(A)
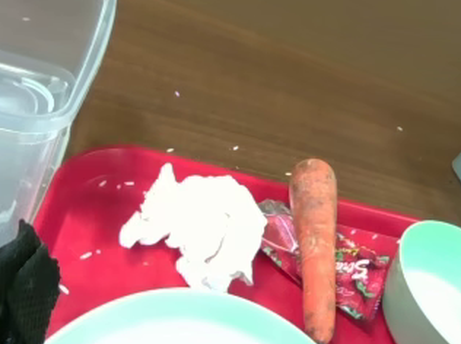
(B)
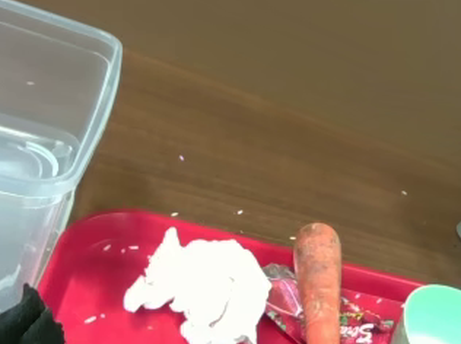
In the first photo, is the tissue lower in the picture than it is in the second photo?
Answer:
No.
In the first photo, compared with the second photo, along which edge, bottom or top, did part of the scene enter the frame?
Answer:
Bottom.
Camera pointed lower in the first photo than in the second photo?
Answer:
Yes.
